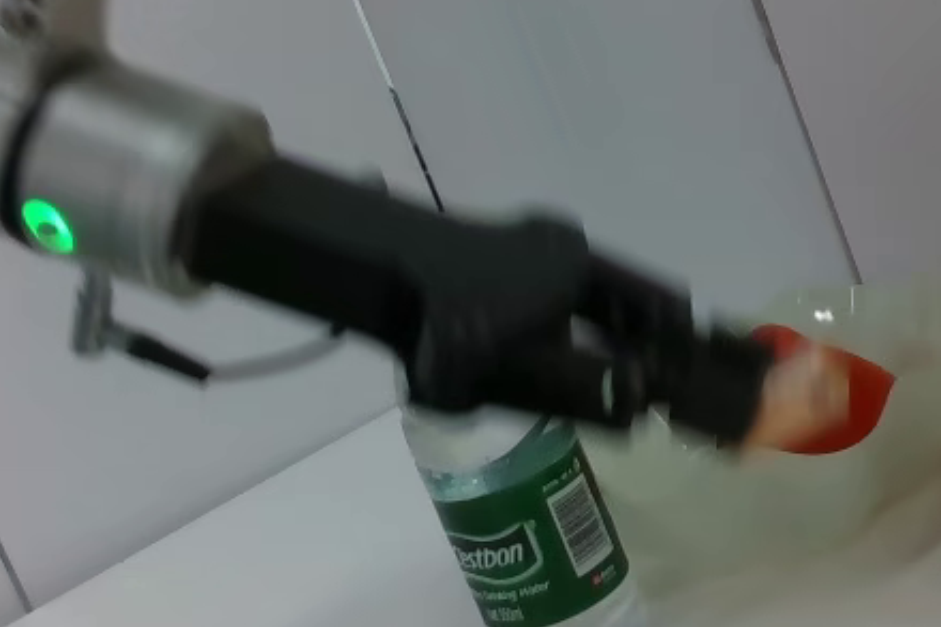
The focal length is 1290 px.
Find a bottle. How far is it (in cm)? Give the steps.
Position in the image: (505, 478)
Opposite edges: (458, 562), (603, 504)
Span in pixels = √((603 − 458)² + (562 − 504)²) = 156 px
Actual span ≈ 5.6 cm
Distance = focal length × actual span ÷ span in pixels = 1290 × 5.6 ÷ 156 = 46.3 cm
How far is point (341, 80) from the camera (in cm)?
99.6
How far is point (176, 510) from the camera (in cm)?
92.0
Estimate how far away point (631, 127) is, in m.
0.805
